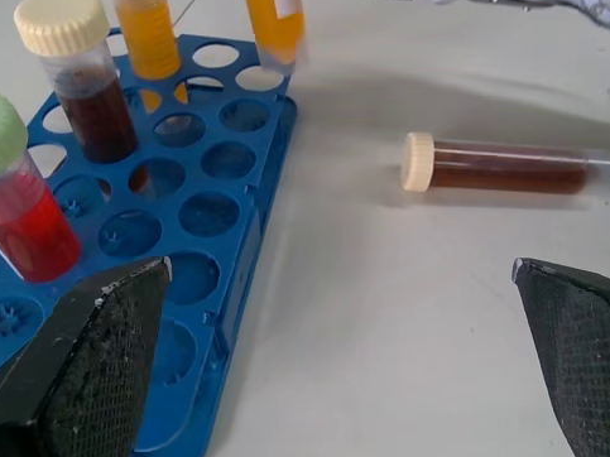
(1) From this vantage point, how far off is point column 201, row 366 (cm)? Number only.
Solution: 18.4
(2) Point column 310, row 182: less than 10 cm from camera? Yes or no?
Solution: no
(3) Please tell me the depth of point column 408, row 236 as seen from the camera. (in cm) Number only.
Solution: 27.9
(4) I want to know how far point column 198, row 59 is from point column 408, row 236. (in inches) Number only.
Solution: 7.1
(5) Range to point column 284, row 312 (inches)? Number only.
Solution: 9.8
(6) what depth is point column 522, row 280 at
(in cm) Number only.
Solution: 9.7
